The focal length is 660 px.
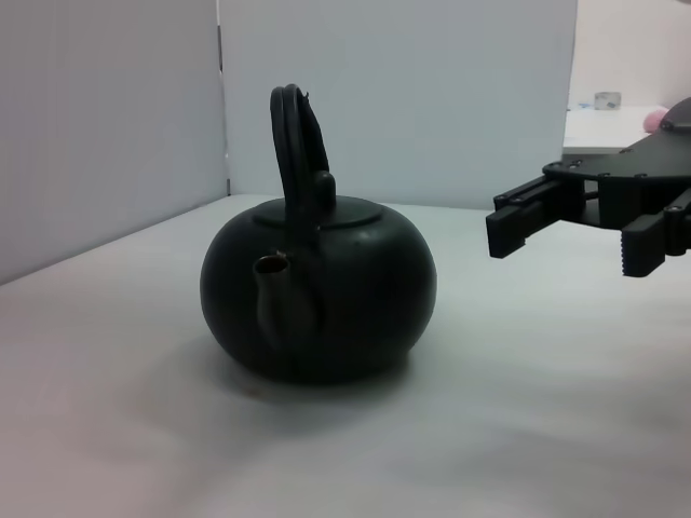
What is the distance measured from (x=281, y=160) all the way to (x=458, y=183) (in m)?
0.454

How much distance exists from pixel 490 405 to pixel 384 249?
9.7cm

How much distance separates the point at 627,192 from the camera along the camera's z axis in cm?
27.1

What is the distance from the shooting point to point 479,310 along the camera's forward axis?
0.461 m

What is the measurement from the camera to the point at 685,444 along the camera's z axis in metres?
0.305

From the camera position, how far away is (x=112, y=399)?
35.1cm

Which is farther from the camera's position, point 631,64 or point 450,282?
point 631,64

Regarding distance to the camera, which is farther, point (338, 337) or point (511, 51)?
point (511, 51)

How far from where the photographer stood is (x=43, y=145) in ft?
1.818

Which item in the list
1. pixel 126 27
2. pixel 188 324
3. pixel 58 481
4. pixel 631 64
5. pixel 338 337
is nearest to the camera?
pixel 58 481

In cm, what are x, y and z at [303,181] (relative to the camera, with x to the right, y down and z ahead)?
(-1.7, -4.0, 33.2)

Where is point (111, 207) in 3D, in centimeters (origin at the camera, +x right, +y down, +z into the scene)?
(-21.9, -5.2, 64.0)

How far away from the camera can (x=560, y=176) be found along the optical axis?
0.973 ft

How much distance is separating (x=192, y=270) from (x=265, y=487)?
306 mm

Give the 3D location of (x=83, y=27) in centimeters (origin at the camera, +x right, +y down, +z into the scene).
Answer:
(-22.3, -20.6, 58.2)

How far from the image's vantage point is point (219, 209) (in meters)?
0.766

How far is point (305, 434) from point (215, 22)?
0.597 metres

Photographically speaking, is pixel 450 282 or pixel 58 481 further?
pixel 450 282

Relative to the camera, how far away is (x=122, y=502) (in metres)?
0.271

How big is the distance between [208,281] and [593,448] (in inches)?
8.14

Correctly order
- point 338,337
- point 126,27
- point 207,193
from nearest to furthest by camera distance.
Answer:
point 338,337
point 126,27
point 207,193

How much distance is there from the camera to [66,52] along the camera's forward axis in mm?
567

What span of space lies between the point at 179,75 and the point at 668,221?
0.587 meters
